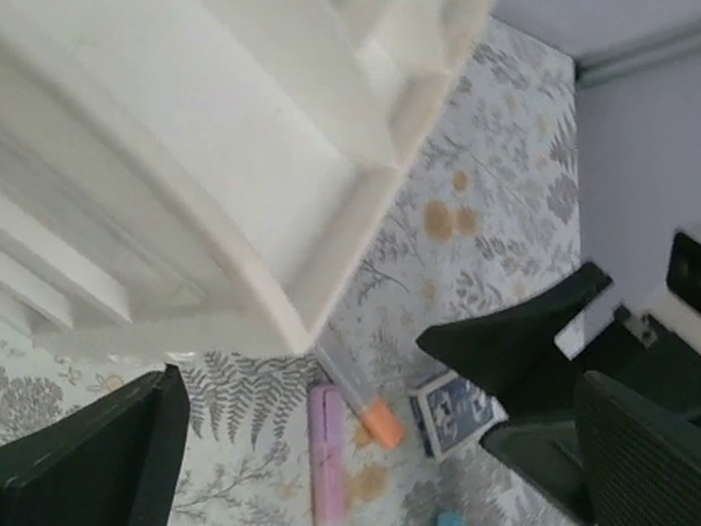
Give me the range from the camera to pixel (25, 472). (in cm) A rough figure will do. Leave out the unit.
9
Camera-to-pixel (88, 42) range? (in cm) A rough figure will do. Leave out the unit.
25
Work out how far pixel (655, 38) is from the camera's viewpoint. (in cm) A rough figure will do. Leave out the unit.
82
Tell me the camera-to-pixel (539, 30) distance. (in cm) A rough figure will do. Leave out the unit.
81
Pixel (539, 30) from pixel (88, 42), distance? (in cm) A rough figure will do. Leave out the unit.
67
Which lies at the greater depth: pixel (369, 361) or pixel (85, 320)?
pixel (369, 361)
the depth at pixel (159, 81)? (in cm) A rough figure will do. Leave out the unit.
26
